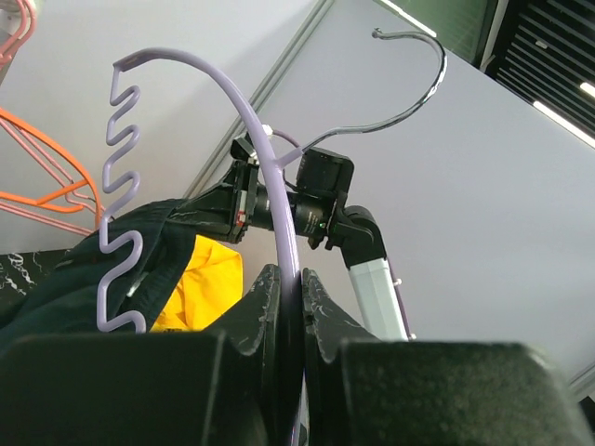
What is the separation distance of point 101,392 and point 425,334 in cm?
95.0

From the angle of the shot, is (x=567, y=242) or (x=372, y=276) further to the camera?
(x=567, y=242)

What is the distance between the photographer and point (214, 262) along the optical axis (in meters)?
0.922

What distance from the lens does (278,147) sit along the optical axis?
102.7 cm

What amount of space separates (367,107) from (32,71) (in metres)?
0.705

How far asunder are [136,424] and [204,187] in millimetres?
1122

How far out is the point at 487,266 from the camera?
0.834m

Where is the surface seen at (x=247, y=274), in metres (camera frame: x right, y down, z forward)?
(-0.151, 0.143, 1.075)

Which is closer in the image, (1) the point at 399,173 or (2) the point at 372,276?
(2) the point at 372,276

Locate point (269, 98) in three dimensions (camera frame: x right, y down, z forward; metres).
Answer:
(-0.084, -0.362, 1.027)

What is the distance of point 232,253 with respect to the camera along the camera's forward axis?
38.31 inches

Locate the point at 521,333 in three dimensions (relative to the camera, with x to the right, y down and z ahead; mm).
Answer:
(503, 242, 811)

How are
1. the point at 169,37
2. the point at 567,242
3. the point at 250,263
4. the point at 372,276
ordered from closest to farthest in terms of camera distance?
the point at 372,276 < the point at 169,37 < the point at 567,242 < the point at 250,263

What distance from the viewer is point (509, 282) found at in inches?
32.24

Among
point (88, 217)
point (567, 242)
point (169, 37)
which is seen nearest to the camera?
point (169, 37)

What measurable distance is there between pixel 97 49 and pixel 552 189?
0.941m

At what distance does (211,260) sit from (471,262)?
0.631 metres

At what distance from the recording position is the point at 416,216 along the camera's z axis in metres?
0.894

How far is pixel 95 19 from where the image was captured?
57.6cm

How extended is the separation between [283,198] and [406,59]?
0.894 metres

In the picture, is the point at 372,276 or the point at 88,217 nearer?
the point at 372,276

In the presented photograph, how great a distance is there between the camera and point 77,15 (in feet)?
1.818

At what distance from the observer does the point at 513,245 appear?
0.814 meters
